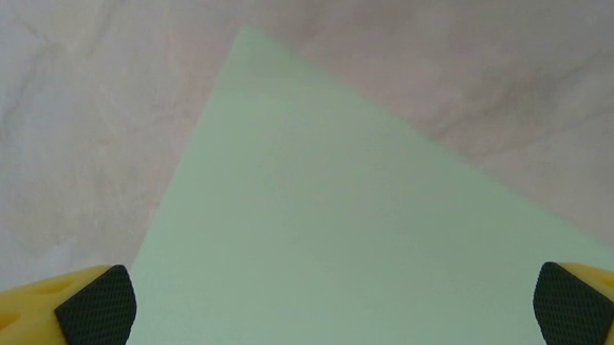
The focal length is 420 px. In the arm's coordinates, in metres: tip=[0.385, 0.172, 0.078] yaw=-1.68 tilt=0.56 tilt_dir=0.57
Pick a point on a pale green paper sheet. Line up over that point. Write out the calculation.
Pale green paper sheet: at (321, 248)
Going straight down, the gripper lands at: (399, 216)
Offset right in the picture ≈ -0.031 m
Offset up in the picture ≈ -0.016 m
Picture right, in the arm's axes = (cos(yaw), sin(yaw)) = (cos(-1.68), sin(-1.68)) = (-0.109, -0.994)
Picture up, in the arm's axes = (-sin(yaw), cos(yaw)) = (0.994, -0.109)
Move = offset right · picture right + offset up · picture up = -0.031 · (-0.109, -0.994) + (-0.016) · (0.994, -0.109) = (-0.013, 0.033) m
Goal = tip + move = (0.385, 0.172) + (-0.013, 0.033) = (0.372, 0.205) m
Distance to move = √((-0.013)² + 0.033²) = 0.035 m
Lined up to begin with (within 0.02 m)? 0.035 ≥ 0.02, so no
